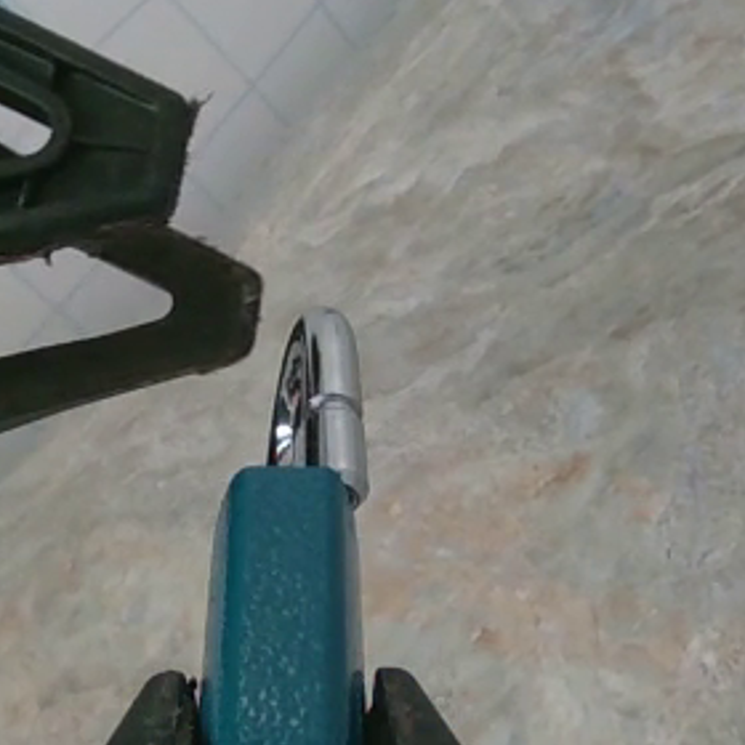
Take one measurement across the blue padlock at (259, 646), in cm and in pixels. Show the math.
Real size ≈ 1.3 cm
Edges: (205, 647), (359, 645)
Size in the image = √((359 - 205)² + (647 - 645)²) = 154 px
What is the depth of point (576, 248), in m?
0.42
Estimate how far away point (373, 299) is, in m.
0.50
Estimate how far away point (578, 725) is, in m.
0.28
